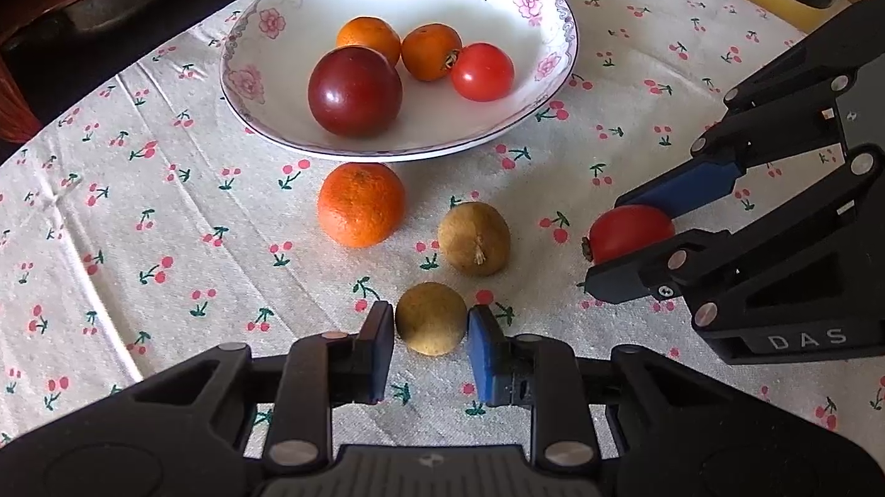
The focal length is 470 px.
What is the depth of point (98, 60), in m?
0.320
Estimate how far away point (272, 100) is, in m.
0.217
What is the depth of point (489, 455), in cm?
5.8
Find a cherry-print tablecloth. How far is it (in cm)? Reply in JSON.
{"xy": [113, 247], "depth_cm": 18.8}
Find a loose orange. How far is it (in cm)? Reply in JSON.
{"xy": [361, 204], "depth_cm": 16.9}
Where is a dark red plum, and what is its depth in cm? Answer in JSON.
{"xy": [355, 91], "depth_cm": 18.6}
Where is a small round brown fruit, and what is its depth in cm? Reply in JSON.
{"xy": [431, 318], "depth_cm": 14.9}
